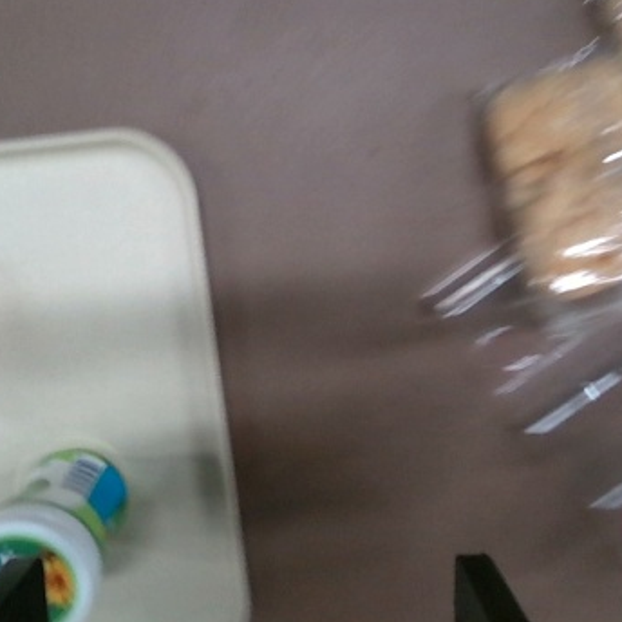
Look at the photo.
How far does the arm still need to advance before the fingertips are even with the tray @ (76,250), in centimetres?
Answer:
Approx. 17.3 centimetres.
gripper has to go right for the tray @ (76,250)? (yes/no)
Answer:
No
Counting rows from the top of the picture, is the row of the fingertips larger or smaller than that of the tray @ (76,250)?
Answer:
Larger.
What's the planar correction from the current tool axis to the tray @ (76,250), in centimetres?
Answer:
9.4 centimetres left, 6.5 centimetres up.
